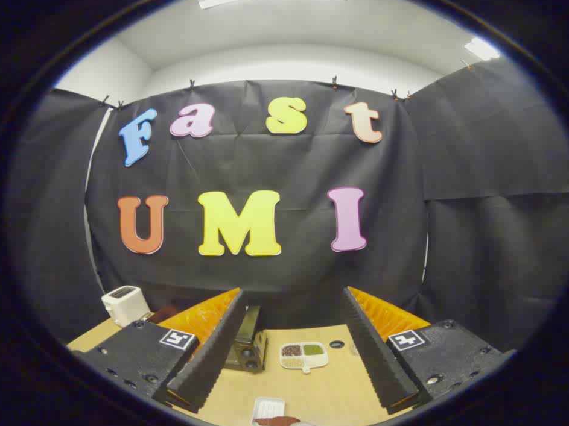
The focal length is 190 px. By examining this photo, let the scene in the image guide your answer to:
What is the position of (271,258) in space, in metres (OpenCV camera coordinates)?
(-0.057, 0.216, 0.792)

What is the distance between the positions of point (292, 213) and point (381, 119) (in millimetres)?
746

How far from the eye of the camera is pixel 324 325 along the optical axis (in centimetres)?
76.3

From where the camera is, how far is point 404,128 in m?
0.814

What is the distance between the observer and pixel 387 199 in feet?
2.635

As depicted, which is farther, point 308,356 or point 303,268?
point 303,268

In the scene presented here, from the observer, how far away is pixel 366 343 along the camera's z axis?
7.4 centimetres

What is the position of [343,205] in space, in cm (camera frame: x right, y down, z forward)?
(24.5, -3.8, 79.1)

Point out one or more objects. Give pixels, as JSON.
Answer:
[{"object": "bench", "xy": [328, 393]}, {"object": "white tray", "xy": [267, 409]}]

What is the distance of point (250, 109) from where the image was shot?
809 millimetres

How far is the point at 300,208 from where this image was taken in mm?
813

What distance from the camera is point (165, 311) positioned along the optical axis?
50.1 centimetres

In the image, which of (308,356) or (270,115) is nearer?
(308,356)

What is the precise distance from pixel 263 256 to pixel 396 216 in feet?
2.072

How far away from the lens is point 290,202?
0.818 meters

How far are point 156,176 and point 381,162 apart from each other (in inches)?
42.25

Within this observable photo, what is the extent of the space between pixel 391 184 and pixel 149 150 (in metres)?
1.227
